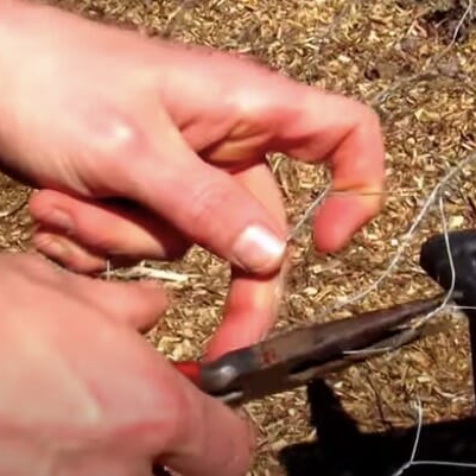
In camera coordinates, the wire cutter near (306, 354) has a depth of 66.5 centimeters.
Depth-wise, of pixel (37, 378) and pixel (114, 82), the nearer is pixel (37, 378).
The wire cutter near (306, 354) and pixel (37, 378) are 14.4 centimeters apart.
